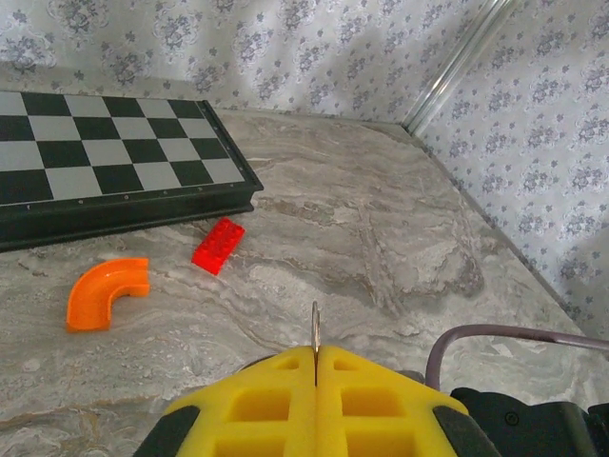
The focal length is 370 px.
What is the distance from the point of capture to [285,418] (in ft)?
0.223

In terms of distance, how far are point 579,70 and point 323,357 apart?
2.713 ft

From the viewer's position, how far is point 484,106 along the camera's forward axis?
2.658 ft

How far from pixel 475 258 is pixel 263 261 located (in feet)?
1.300

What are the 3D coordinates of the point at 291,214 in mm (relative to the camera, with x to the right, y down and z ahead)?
(-24, -20, 515)

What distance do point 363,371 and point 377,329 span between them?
38.8cm

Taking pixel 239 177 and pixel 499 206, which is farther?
pixel 499 206

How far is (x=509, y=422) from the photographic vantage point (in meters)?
0.174

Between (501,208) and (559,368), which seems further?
(501,208)

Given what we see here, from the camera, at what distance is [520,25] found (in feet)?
2.410

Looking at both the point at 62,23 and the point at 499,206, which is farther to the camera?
the point at 499,206

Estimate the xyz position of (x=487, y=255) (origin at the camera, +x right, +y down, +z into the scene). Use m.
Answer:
(0.320, 0.048, 0.667)

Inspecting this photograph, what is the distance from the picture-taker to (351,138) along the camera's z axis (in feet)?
2.428

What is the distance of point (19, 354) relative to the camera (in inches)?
11.08

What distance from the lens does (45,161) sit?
354 millimetres

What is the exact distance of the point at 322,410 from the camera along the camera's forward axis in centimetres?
6.3

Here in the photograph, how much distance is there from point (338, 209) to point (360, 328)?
0.198m

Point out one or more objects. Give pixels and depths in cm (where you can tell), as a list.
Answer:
- red block (218, 245): 40.3 cm
- checkerboard (114, 157): 39.4 cm
- keyring (315, 327)
